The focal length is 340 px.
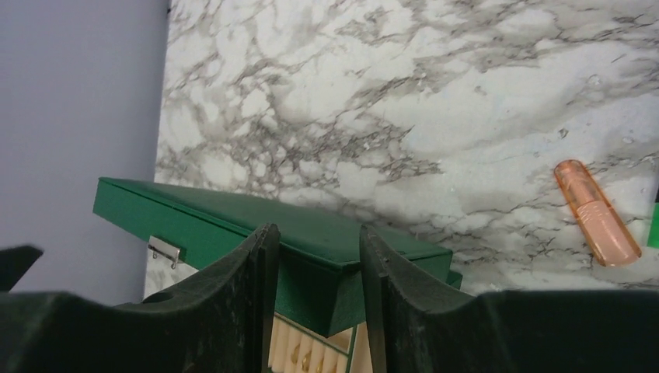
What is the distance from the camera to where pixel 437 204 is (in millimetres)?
334

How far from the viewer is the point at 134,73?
654 millimetres

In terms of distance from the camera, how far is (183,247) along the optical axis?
188mm

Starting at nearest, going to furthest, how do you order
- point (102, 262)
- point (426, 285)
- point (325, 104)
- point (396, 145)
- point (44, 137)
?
point (426, 285), point (396, 145), point (325, 104), point (44, 137), point (102, 262)

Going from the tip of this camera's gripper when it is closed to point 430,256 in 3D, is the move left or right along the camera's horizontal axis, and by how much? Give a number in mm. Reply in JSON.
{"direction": "right", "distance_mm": 71}

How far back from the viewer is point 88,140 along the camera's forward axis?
1.980 ft

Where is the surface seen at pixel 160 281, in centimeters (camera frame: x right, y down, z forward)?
(-31.9, 17.4, 62.4)

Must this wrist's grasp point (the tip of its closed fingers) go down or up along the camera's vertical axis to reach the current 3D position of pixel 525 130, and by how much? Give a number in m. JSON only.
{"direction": "up", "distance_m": 0.069}

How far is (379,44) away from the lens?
377 mm

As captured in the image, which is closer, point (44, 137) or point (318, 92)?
point (318, 92)

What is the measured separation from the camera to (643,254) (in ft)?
0.807

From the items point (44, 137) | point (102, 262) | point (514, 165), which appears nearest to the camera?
point (514, 165)

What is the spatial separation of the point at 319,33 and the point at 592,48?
0.289 m

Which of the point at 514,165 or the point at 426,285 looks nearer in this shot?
the point at 426,285

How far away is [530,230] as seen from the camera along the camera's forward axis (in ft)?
0.944

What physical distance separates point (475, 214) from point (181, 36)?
590 mm

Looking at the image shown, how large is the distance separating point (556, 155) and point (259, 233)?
10.46 inches

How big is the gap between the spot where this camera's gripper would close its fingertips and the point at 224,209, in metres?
0.082

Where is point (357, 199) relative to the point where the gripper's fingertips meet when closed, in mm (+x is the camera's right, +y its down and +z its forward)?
(35, -6, 238)

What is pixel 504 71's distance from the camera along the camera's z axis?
30.3 cm

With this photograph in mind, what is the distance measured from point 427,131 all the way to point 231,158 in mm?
305

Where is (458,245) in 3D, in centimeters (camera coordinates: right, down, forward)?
(12.2, 5.4, 32.2)

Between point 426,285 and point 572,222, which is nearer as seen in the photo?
point 426,285

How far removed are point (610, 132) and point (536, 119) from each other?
0.171ft

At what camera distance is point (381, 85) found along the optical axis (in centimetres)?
37.3

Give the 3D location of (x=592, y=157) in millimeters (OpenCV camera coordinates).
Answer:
(207, -25, 265)

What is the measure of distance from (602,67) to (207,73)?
523mm
